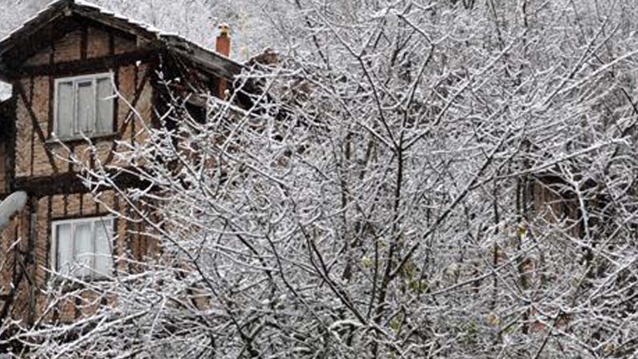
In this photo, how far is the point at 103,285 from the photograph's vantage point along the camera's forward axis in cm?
778

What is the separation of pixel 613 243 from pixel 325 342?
2083 millimetres

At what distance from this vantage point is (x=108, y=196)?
1826 centimetres

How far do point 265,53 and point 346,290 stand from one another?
3.62m

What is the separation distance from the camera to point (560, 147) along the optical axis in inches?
302

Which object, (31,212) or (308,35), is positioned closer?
(308,35)

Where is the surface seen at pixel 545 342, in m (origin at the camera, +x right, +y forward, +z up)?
(1.13, 6.68, -0.82)

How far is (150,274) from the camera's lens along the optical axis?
7411 mm

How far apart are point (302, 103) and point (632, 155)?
7.01ft

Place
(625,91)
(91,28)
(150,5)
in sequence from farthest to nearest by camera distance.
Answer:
(150,5) > (91,28) > (625,91)

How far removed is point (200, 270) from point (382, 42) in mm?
2090

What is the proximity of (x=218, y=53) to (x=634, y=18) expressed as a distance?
513 cm

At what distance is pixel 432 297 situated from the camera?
24.0 feet

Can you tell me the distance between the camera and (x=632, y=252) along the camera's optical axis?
711cm

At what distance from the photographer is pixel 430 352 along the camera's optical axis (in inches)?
266

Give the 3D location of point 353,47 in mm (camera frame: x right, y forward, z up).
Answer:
(190, 7273, 728)

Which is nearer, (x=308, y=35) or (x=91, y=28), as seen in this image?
(x=308, y=35)

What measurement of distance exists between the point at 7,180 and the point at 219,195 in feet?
40.1

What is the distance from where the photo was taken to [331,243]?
7.46 meters

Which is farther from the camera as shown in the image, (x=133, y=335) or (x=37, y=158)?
(x=37, y=158)

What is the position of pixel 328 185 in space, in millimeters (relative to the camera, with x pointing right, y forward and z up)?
(54, 7449, -34)

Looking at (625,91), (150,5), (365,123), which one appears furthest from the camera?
(150,5)

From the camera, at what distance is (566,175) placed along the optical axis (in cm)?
742
